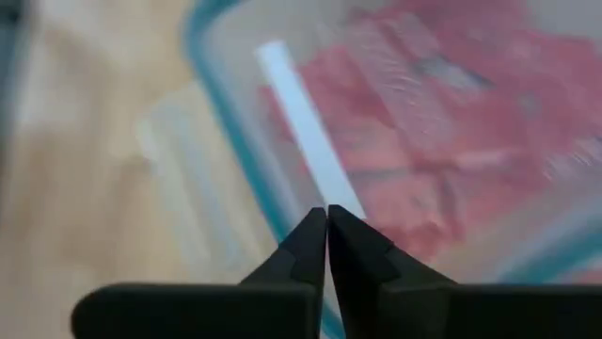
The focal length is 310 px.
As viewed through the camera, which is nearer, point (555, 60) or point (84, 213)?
point (555, 60)

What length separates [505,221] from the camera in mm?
161

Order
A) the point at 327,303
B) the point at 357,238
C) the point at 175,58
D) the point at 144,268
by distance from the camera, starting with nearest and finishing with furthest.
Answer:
the point at 357,238 → the point at 327,303 → the point at 144,268 → the point at 175,58

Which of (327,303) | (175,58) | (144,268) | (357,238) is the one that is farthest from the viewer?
(175,58)

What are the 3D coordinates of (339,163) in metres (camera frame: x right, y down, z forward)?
(0.024, -0.004, 0.191)

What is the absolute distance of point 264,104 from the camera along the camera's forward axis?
0.216 meters

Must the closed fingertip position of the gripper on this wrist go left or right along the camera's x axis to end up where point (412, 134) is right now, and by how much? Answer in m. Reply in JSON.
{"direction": "right", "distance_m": 0.058}

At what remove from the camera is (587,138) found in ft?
0.540

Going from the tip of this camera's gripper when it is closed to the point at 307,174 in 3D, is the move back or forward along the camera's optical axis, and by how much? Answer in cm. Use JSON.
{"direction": "forward", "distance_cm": 8.3}

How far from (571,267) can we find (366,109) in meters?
0.135

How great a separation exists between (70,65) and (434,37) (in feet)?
1.014

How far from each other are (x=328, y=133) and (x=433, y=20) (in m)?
0.108

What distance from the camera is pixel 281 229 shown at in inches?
7.26

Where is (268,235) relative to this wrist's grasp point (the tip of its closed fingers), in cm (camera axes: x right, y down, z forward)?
(-3.0, 2.1, 7.6)

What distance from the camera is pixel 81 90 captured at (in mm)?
262

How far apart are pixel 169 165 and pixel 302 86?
4.32 inches

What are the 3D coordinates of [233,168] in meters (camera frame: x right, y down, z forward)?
(-0.045, -0.001, 0.205)

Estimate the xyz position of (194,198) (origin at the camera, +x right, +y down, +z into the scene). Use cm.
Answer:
(-7.2, 1.9, 20.4)

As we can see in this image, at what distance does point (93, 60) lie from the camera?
0.887 ft

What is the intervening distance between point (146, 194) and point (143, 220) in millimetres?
19

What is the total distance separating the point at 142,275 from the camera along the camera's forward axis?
194 millimetres

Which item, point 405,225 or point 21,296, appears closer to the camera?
point 405,225

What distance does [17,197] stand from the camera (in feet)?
0.786

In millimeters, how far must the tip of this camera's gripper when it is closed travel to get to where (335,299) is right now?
78

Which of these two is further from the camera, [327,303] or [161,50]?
[161,50]

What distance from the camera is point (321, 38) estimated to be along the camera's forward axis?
223mm
